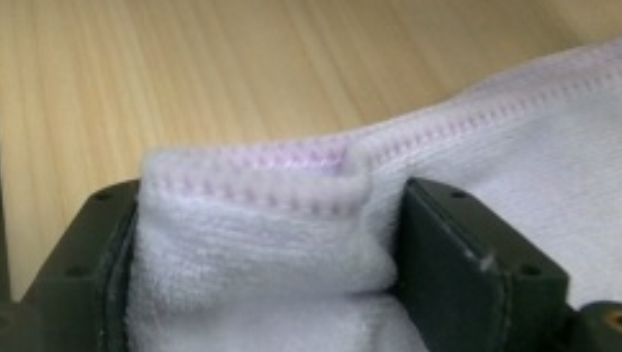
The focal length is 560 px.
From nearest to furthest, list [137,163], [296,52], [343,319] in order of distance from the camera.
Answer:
[343,319] < [137,163] < [296,52]

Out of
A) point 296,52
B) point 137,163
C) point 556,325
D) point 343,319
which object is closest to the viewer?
point 556,325

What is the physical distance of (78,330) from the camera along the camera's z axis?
6.6 centimetres

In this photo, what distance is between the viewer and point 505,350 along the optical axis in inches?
2.89

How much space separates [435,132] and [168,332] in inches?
2.60

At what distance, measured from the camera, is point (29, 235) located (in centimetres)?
10.7

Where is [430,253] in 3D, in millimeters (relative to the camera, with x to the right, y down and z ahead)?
(18, 12, 90)

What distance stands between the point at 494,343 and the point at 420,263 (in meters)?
0.022

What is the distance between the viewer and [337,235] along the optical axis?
0.308 feet

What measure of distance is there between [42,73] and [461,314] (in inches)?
4.67

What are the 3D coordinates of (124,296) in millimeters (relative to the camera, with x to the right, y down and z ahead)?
(-28, 18, 80)

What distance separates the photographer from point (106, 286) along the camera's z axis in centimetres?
7.1

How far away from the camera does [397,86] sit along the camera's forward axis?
144 millimetres

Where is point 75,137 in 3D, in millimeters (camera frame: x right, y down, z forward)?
(-57, -10, 130)

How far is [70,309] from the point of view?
6.6 centimetres

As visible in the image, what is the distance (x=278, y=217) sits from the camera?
9.0 cm

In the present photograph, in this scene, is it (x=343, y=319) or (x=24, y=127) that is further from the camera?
(x=24, y=127)

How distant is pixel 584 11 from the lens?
168 mm

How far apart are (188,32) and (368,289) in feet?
0.295

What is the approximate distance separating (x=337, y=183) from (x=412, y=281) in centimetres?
2.0

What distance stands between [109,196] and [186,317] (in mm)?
24

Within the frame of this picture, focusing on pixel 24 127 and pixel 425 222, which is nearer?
pixel 425 222

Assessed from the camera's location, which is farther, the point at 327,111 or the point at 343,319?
the point at 327,111
